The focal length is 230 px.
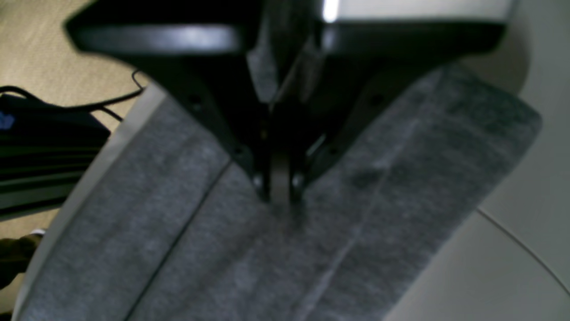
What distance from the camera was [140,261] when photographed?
0.133 m

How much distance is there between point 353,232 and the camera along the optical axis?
11.9 centimetres

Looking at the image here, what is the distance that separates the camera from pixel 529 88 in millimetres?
114

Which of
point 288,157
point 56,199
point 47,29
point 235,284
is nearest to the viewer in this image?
point 288,157

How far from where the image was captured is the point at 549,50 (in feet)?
0.370

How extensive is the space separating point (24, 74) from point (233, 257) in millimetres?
1476

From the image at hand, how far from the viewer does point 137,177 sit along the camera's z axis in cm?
12.9

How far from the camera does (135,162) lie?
12.8 cm

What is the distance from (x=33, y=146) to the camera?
0.718 feet

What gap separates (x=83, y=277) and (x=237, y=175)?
0.104 m

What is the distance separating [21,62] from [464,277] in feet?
5.290

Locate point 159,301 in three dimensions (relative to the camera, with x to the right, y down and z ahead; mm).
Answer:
(-68, 77, 131)

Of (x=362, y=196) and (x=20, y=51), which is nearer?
(x=362, y=196)

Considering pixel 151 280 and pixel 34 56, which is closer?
pixel 151 280

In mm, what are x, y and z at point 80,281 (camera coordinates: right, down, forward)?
(-115, 69, 135)

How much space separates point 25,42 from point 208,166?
1.506 metres

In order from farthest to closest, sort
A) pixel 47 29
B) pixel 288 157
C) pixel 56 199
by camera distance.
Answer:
pixel 47 29, pixel 56 199, pixel 288 157

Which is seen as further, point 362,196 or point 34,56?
point 34,56

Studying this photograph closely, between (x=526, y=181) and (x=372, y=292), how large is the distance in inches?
3.65

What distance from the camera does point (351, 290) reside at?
11.8cm

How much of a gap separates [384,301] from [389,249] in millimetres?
24

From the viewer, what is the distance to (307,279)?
118 millimetres

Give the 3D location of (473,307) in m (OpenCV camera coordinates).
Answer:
(0.094, 0.074, 0.118)
